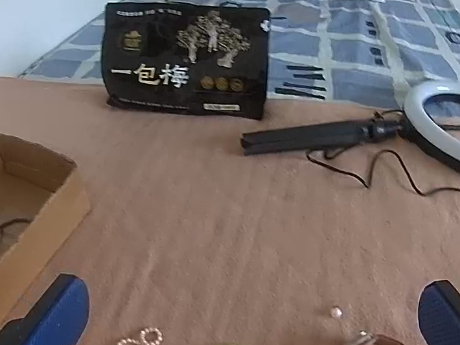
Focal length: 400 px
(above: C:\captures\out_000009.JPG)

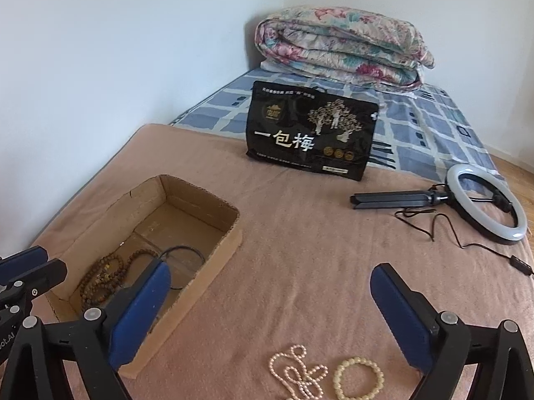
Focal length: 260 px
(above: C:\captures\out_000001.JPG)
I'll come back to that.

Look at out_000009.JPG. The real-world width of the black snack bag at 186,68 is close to 15.4cm.
